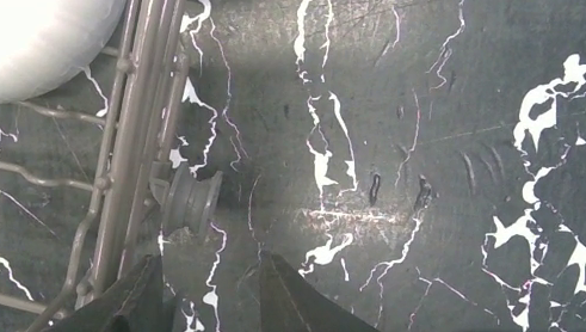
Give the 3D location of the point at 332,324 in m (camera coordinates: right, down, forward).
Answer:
(0.007, 0.028, 0.092)

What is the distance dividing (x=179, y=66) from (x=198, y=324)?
0.395ft

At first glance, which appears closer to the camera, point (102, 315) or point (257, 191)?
point (102, 315)

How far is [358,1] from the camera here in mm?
220

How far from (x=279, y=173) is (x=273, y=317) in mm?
116

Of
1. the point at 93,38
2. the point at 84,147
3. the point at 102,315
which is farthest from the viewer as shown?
the point at 84,147

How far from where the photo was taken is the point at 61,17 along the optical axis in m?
0.17

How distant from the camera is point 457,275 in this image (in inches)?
9.71

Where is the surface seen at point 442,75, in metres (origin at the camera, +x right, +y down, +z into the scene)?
(0.061, -0.037, 0.228)

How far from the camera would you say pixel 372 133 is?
23.1cm

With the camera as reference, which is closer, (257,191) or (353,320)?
(353,320)

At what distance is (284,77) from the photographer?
0.22m

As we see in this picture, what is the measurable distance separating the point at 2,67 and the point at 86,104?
50 millimetres

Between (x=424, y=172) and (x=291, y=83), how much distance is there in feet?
0.23

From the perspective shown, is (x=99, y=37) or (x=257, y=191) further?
(x=257, y=191)

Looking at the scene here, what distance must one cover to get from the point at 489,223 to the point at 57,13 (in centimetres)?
19.7

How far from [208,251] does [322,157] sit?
0.220ft

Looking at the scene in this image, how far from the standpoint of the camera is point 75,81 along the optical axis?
21.4 cm

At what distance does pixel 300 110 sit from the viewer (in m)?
0.23

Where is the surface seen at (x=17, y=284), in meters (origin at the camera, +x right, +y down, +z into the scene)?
(-0.132, 0.057, 0.229)

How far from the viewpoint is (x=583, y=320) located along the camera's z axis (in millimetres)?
256

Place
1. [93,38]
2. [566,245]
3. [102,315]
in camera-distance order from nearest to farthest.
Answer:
[102,315]
[93,38]
[566,245]

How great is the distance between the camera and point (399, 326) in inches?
9.83
